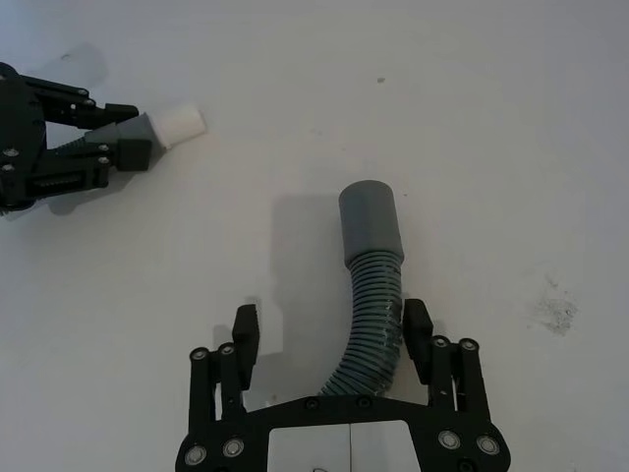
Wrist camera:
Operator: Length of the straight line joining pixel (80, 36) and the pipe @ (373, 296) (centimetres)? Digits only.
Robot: 32
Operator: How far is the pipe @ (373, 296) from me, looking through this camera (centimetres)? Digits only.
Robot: 17
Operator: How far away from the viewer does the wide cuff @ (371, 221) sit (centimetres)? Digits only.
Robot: 18
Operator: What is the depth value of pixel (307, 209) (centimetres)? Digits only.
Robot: 22
